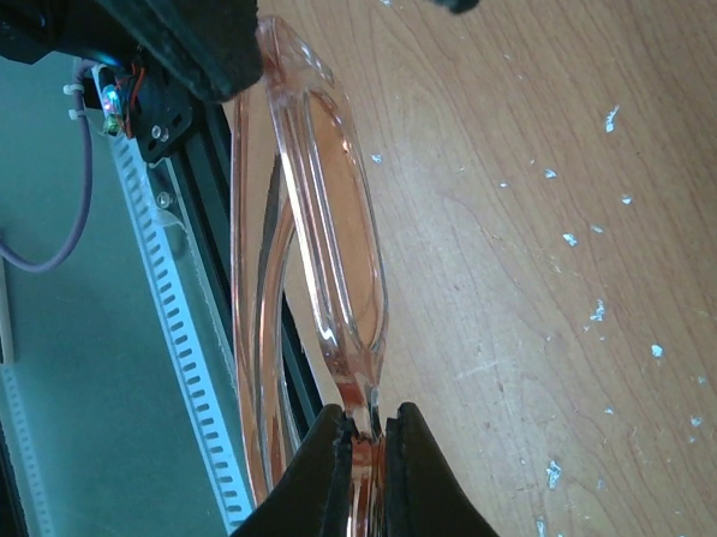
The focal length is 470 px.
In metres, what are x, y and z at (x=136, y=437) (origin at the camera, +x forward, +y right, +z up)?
(0.422, -0.199, -0.152)

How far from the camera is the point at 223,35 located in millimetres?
62

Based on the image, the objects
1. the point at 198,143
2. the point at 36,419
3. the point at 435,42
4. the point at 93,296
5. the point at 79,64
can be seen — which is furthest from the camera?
the point at 36,419

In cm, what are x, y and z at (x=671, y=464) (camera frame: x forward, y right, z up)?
(19.2, 12.9, -8.1)

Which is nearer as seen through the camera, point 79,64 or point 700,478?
point 700,478

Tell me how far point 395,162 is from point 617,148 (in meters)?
0.105

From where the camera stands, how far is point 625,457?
0.661ft

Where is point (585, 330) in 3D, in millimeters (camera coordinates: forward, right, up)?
(205, 100, -27)

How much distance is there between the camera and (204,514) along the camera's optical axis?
37.5 cm

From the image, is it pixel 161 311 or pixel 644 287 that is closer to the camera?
pixel 644 287

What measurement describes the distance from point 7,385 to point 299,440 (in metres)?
0.483

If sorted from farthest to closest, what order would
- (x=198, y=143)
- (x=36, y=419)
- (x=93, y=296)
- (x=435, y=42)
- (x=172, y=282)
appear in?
(x=36, y=419), (x=93, y=296), (x=172, y=282), (x=198, y=143), (x=435, y=42)

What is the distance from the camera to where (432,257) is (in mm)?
243

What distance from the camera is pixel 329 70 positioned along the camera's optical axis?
26.4cm

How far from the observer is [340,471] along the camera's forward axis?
7.1 cm

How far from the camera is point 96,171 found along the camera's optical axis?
16.31 inches

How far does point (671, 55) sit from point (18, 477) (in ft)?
2.512

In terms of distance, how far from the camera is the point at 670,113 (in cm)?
17.9

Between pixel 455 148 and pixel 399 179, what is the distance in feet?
0.114

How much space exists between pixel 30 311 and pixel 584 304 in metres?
0.564

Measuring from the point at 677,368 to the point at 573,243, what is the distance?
0.064 meters

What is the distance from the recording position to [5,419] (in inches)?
23.46

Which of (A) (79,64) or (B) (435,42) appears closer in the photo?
(B) (435,42)
